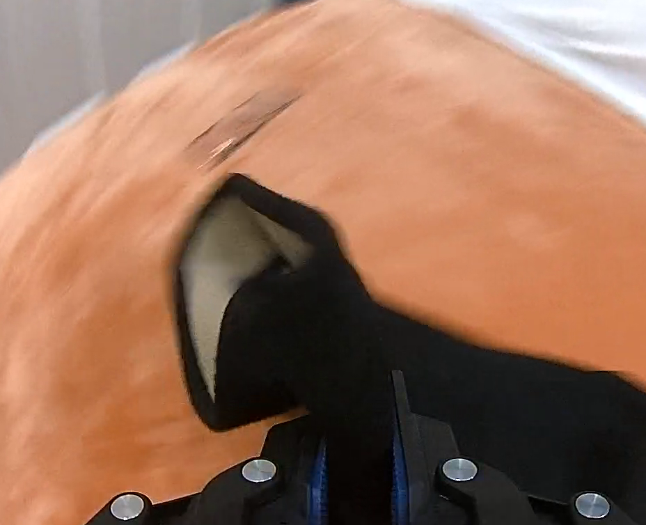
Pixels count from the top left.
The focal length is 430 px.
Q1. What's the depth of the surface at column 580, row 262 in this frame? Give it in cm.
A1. roughly 37.4 cm

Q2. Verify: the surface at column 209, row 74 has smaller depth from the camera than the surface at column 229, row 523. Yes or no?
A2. no

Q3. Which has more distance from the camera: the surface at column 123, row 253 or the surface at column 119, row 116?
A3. the surface at column 119, row 116

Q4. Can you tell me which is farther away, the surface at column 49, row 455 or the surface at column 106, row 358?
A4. the surface at column 106, row 358

